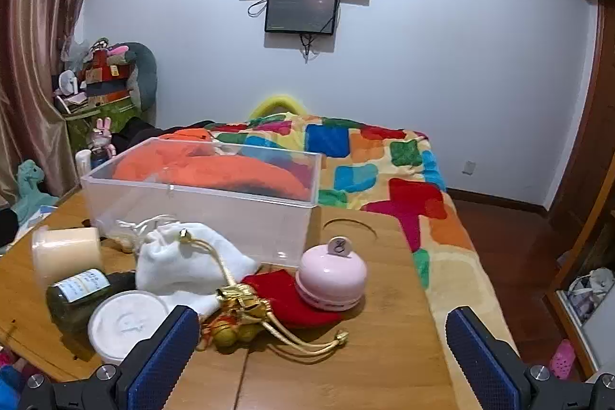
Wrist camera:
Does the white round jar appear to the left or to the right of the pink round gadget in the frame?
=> left
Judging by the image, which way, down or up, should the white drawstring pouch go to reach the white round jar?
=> down
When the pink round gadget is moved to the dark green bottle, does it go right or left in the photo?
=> left
